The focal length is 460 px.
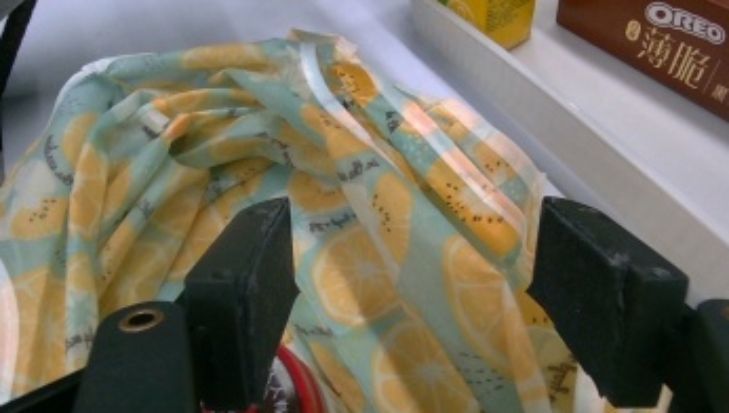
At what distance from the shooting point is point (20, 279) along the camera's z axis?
18.4 cm

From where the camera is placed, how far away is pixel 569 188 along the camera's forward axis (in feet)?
0.728

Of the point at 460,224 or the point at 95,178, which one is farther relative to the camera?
the point at 95,178

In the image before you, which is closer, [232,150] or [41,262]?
[41,262]

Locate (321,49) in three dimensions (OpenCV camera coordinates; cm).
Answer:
(-2.2, -8.2, 24.1)

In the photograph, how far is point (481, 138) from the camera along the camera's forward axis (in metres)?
0.189

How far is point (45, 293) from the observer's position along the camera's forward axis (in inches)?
7.25

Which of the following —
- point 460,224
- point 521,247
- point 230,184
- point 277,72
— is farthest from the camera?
point 230,184

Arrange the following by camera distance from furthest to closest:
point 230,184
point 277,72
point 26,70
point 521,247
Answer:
point 26,70 > point 230,184 > point 277,72 > point 521,247

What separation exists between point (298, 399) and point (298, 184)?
0.151 m

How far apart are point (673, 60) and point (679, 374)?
0.741 ft

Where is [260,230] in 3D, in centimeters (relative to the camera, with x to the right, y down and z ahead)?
(-1.9, 0.5, 8.8)

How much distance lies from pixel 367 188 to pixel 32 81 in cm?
35.2

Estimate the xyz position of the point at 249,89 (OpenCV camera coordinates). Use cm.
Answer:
(-5.4, -5.5, 22.0)

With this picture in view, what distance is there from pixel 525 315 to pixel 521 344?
4.5 centimetres

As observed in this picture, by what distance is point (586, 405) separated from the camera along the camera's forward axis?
0.108 m

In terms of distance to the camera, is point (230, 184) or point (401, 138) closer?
point (401, 138)

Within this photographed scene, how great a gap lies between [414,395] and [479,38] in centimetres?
18.2

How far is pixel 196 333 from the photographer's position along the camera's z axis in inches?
2.83

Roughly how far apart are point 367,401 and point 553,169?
0.145 metres

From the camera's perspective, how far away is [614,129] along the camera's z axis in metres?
0.237

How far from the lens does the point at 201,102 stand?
244 millimetres

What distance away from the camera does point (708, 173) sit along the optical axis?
211 millimetres
